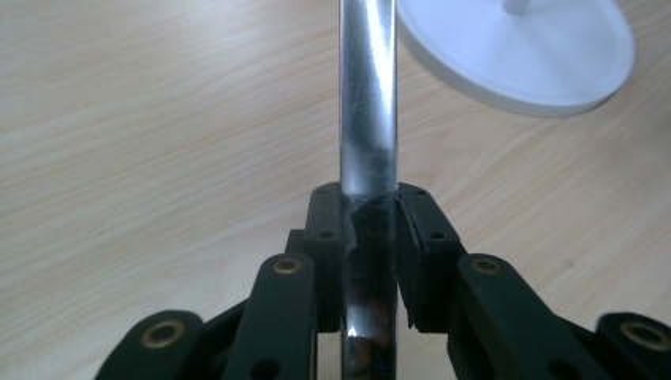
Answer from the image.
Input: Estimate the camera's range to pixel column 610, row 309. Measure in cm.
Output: 19
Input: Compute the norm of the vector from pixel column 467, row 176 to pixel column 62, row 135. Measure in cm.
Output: 24
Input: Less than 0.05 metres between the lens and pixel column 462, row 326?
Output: no
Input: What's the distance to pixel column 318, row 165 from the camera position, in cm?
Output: 21
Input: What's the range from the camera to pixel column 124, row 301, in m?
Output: 0.16
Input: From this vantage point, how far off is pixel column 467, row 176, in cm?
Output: 22
